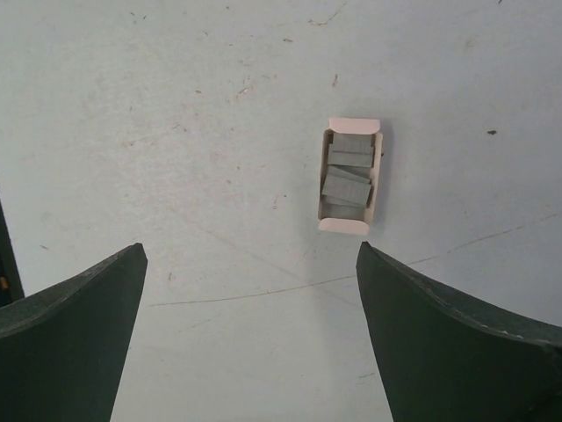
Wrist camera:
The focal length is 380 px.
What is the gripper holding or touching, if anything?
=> The gripper is not holding anything.
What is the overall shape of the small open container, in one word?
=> Rectangular
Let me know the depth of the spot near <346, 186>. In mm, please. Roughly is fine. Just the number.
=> 223
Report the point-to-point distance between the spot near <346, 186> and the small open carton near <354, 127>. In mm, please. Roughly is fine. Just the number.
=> 34
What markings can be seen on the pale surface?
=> The pale surface has thin crack-like lines and scattered small dark specks.
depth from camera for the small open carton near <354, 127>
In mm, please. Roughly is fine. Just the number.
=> 215
